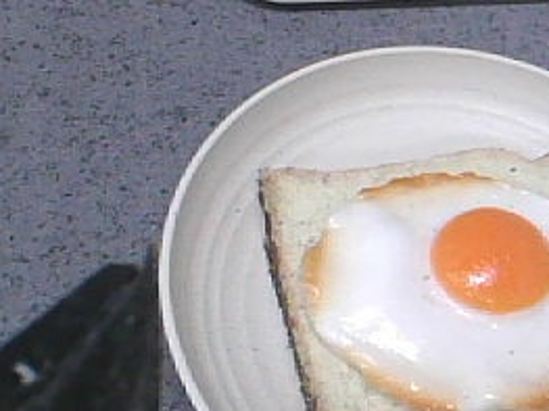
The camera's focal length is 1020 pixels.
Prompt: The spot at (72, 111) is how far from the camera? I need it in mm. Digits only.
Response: 389

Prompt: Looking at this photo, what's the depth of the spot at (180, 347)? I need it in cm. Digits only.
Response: 30.8

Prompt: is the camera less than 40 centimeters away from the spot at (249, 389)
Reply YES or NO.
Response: YES

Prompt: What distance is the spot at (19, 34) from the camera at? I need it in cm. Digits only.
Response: 41.0

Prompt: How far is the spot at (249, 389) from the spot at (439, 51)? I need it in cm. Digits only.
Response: 15.0

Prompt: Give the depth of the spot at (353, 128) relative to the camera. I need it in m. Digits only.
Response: 0.388

